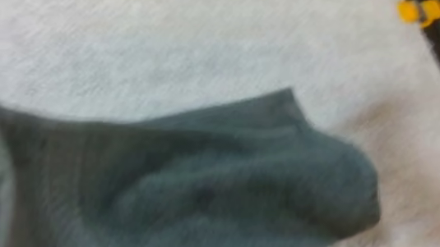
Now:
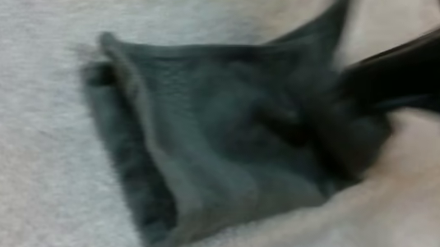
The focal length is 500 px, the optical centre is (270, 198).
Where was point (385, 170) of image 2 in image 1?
[397, 234]
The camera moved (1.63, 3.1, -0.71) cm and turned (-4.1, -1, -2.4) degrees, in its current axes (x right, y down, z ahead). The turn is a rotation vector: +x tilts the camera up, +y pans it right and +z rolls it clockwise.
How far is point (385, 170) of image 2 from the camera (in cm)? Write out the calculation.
In image 1: (397, 234)
Lens distortion: small
Corrected for the turn = (397, 234) rotated by (4.1, 1, 2.4) degrees = (405, 204)
Shift in y = 204 − 170 = 34 px
Pixels from centre = 204 − 198 = 6 px
Depth = (focal length × move down − pixels from centre × move ahead) ÷ shift = (500 × 3.1 − 6 × (-0.71)) ÷ 34 = (1550 − (-4.26)) ÷ 34 = 1554.26 ÷ 34 = 45.7 cm
